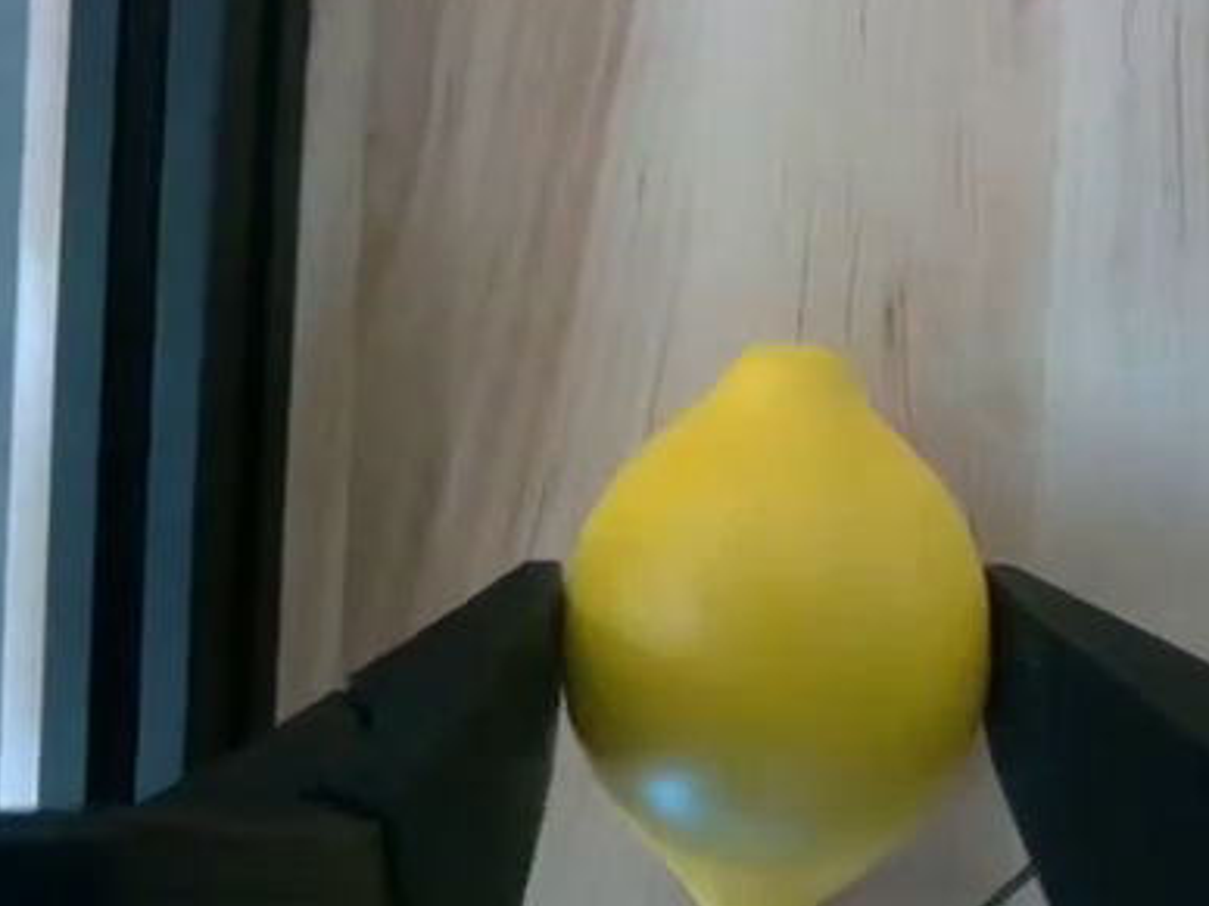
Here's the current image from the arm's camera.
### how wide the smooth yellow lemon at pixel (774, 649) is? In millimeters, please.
44mm

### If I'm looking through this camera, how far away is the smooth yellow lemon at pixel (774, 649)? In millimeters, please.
89mm

